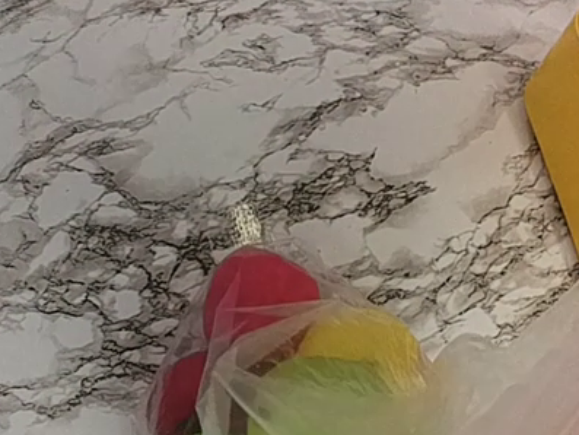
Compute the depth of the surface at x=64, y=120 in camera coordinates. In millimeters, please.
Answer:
377mm
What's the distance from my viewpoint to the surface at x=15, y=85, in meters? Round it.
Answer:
0.38m
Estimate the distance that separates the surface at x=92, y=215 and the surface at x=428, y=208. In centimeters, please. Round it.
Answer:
26cm
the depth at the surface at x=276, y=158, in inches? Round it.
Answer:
15in
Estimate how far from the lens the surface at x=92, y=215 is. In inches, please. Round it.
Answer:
14in
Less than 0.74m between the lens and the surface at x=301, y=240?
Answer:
yes
